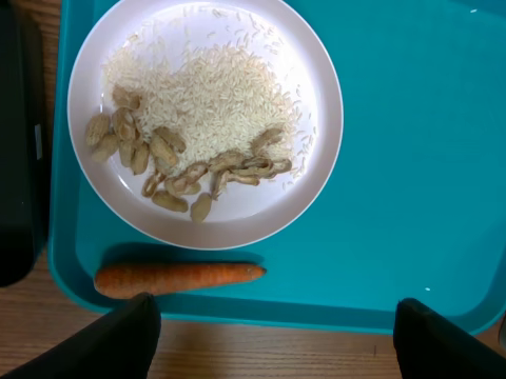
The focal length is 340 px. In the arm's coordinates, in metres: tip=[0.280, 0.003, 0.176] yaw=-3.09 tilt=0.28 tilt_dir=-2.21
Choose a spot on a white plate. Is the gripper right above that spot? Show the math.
White plate: at (254, 211)
Where the gripper would land: (237, 181)
Error right in the picture ≈ 0.014 m
Error up in the picture ≈ -0.027 m
Picture right, in the arm's axes = (cos(yaw), sin(yaw)) = (cos(-3.09), sin(-3.09)) = (-0.999, -0.052)
Picture up, in the arm's axes = (-sin(yaw), cos(yaw)) = (0.052, -0.999)
Move = error right × picture right + error up × picture up = 0.014 × (-0.999, -0.052) + (-0.027) × (0.052, -0.999) = (-0.015, 0.026) m
Goal = tip + move = (0.280, 0.003) + (-0.015, 0.026) = (0.265, 0.029) m
Distance to move = √((-0.015)² + 0.026²) = 0.030 m
Lined up (within 0.02 m)? 0.030 ≥ 0.02, so no
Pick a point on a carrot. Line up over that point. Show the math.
Carrot: at (123, 280)
Where the gripper would land: (237, 181)
Error right in the picture ≈ -0.086 m
Error up in the picture ≈ -0.071 m
Picture right, in the arm's axes = (cos(yaw), sin(yaw)) = (cos(-3.09), sin(-3.09)) = (-0.999, -0.052)
Picture up, in the arm's axes = (-sin(yaw), cos(yaw)) = (0.052, -0.999)
Move = error right × picture right + error up × picture up = -0.086 × (-0.999, -0.052) + (-0.071) × (0.052, -0.999) = (0.082, 0.075) m
Goal = tip + move = (0.280, 0.003) + (0.082, 0.075) = (0.362, 0.078) m
Distance to move = √(0.082² + 0.075²) = 0.111 m
Lined up before the move (within 0.02 m)? 0.111 ≥ 0.02, so no
